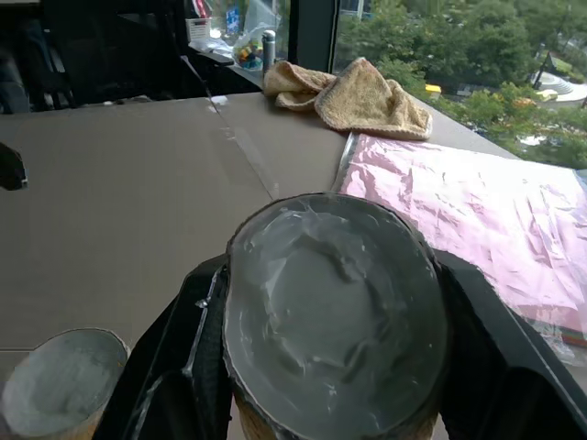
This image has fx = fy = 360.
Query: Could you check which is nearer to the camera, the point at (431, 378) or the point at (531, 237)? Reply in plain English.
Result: The nearer one is the point at (431, 378).
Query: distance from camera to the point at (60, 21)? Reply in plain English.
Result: The depth is 0.914 m.
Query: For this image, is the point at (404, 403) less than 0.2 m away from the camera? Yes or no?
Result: yes
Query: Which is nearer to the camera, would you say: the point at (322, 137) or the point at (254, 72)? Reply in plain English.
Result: I'd say the point at (322, 137).
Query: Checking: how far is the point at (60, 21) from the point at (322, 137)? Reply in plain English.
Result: I'd say 0.848 m.
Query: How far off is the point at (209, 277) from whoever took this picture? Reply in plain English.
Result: The depth is 0.078 m.
